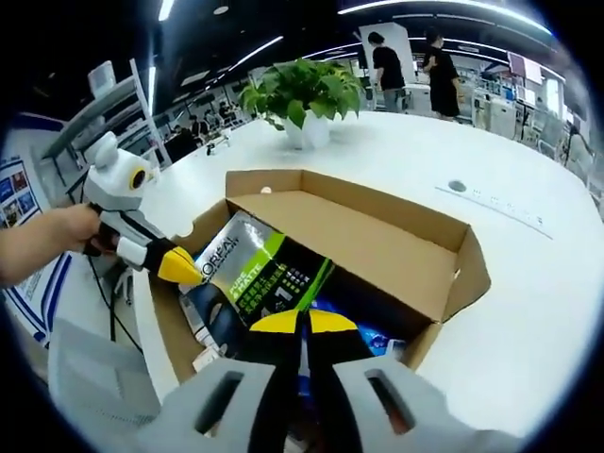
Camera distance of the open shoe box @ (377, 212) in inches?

10.7

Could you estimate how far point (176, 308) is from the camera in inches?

7.8

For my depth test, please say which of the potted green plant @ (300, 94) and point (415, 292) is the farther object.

potted green plant @ (300, 94)

